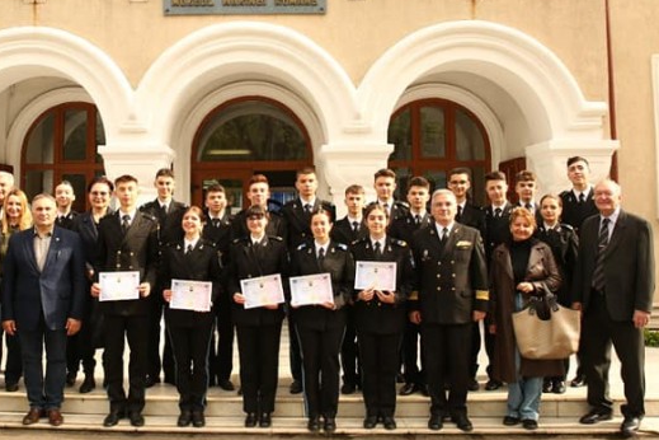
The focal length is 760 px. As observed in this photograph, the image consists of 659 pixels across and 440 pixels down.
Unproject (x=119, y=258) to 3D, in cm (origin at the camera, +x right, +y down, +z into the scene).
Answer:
(-172, 32, 612)

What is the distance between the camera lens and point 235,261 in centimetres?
628

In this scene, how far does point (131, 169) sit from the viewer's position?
8678 mm

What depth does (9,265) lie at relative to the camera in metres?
6.05

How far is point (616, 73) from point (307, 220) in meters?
6.10

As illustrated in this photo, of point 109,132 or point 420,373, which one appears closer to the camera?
point 420,373

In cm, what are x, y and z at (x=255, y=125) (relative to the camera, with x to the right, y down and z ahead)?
(-111, -142, 1127)

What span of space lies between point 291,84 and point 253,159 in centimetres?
217

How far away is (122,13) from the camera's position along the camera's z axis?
8.93 meters

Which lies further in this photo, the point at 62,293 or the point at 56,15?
the point at 56,15

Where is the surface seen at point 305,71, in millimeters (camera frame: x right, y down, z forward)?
(-289, -1760, 8950)

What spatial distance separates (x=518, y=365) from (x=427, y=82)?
18.2 feet

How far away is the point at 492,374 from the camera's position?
6540 mm

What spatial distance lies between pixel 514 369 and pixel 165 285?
290 centimetres

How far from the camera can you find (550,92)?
9.21 metres

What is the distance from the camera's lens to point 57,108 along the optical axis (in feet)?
36.0

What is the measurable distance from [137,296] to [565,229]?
365 cm

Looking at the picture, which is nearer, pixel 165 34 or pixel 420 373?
pixel 420 373

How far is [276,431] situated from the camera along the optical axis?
626cm

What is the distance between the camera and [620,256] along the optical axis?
20.9 feet

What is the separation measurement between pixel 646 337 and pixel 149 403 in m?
6.45
